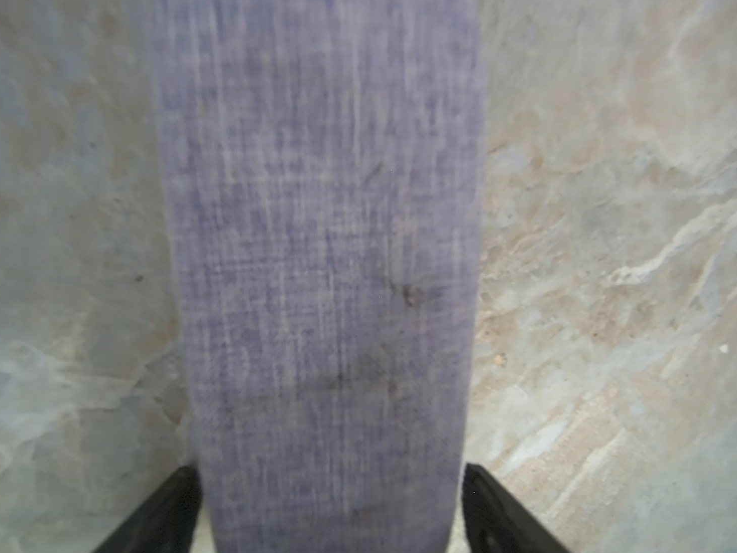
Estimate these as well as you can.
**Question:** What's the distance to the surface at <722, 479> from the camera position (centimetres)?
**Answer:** 24.1 cm

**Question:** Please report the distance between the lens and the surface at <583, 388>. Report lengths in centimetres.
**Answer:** 15.4 cm

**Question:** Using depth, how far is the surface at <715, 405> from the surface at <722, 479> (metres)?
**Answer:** 0.071 m

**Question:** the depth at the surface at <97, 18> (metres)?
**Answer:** 0.061 m

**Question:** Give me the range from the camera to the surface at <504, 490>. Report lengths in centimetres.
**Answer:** 8.2 cm

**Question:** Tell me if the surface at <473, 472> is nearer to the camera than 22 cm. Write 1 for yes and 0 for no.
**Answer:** 1

